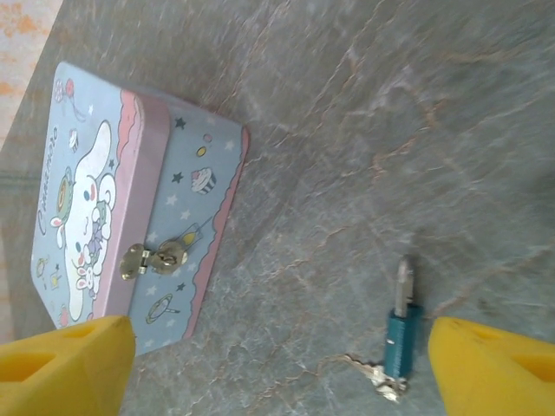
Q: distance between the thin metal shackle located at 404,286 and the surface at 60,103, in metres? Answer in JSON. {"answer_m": 0.24}
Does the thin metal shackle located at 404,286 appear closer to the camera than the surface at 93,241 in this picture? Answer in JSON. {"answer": true}
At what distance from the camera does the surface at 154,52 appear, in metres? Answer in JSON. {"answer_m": 0.29}
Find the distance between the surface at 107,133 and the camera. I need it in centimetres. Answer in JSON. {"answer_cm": 18}
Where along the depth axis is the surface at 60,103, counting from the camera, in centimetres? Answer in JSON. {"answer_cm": 23}
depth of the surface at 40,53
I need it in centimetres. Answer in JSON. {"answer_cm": 50}
